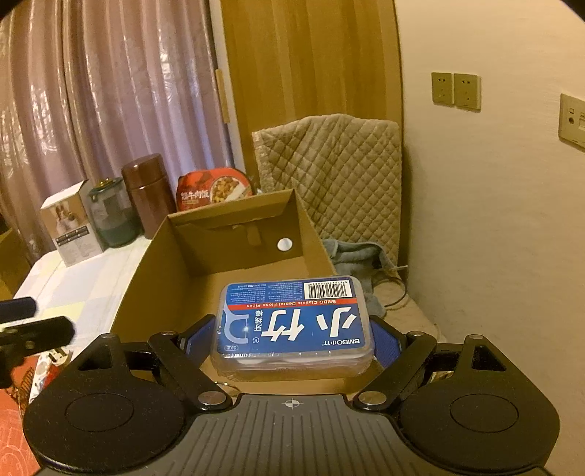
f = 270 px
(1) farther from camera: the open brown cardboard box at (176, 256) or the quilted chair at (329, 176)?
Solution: the quilted chair
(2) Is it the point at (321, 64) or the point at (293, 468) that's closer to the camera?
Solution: the point at (293, 468)
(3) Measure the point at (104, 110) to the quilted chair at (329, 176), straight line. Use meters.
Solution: 1.305 meters
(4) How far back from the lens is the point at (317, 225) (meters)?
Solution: 0.752 meters
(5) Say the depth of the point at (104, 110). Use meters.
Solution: 1.073 meters
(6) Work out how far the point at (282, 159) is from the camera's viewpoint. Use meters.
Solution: 0.655 meters
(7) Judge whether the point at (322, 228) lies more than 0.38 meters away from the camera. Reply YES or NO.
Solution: YES
